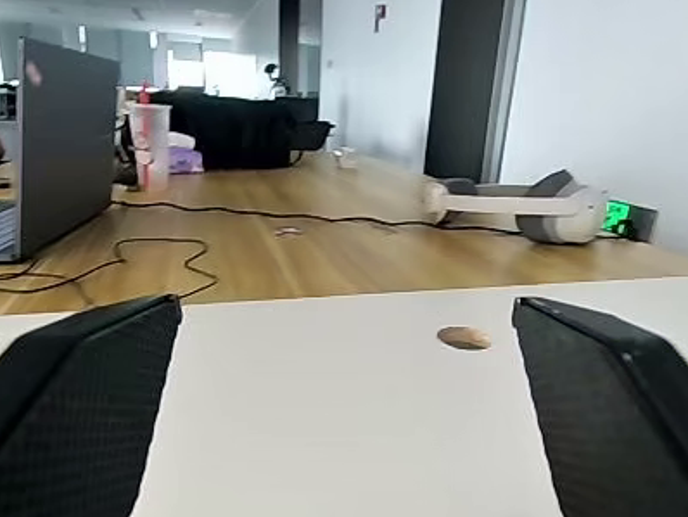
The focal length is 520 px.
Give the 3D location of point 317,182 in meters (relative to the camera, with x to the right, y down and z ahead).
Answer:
(-0.067, -0.190, 1.321)

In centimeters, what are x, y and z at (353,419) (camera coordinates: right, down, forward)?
(0.6, 10.3, 33.0)

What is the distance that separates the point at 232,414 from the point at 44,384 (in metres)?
0.284

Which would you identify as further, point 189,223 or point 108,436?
point 189,223

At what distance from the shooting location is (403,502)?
260mm

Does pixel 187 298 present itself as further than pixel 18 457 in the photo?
Yes

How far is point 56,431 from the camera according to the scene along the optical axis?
0.063 m

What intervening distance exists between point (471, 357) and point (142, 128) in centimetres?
86.3

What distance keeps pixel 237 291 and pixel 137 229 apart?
1.002 feet

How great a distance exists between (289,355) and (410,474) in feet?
0.516

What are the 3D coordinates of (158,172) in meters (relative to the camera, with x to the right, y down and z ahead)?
(-0.372, -0.172, 1.073)

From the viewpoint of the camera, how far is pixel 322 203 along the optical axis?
106.3 centimetres

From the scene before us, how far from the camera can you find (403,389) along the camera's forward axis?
1.202 feet

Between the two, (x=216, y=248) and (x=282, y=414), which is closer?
(x=282, y=414)

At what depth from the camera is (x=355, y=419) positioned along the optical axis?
13.00 inches

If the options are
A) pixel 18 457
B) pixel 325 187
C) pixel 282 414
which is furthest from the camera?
pixel 325 187

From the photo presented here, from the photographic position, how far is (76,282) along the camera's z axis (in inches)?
21.59

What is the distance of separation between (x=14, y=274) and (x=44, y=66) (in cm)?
22.2

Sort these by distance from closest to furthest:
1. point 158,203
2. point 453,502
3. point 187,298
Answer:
point 453,502 < point 187,298 < point 158,203

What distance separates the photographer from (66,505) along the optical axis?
0.211 ft

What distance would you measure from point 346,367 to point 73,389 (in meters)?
0.336

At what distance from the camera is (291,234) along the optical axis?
79.8cm

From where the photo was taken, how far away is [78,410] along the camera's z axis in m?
0.068
